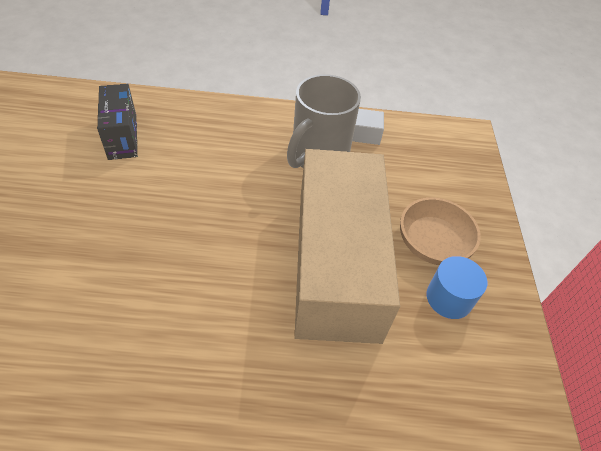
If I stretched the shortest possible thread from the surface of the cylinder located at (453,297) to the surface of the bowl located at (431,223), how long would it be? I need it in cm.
0.4

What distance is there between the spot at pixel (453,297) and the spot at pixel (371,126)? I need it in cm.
24.9

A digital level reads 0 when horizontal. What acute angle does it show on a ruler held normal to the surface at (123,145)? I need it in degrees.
0

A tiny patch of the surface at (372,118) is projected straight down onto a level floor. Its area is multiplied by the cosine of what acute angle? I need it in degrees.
0

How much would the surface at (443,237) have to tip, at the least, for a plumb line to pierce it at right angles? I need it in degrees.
0

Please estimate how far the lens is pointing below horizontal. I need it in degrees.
52

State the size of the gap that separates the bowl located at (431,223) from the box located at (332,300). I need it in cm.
2.4

